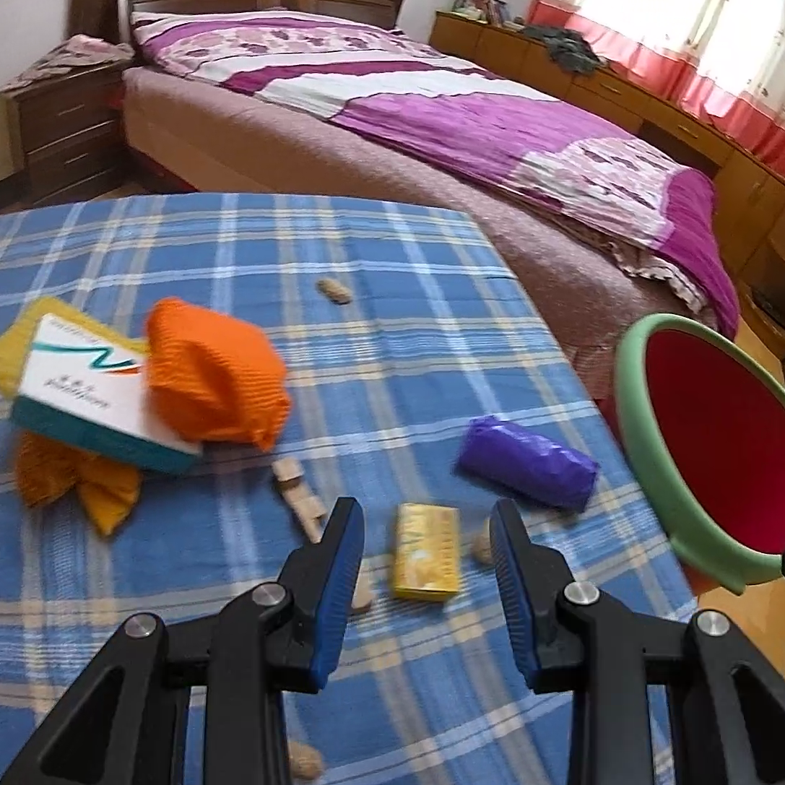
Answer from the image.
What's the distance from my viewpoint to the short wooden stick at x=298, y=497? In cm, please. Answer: The distance between the lens and the short wooden stick at x=298, y=497 is 19.1 cm.
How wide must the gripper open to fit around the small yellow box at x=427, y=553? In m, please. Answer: The physical width of the small yellow box at x=427, y=553 comes out to 0.030 m.
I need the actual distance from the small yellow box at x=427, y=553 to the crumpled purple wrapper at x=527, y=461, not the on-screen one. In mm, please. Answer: Between the small yellow box at x=427, y=553 and the crumpled purple wrapper at x=527, y=461, the distance is 73 mm.
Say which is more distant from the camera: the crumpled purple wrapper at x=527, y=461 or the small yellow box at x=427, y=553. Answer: Comparing how far the crumpled purple wrapper at x=527, y=461 and the small yellow box at x=427, y=553 are from the camera, the farther is the crumpled purple wrapper.
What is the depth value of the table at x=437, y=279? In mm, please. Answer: Measured from the camera, the table at x=437, y=279 is 341 mm away.
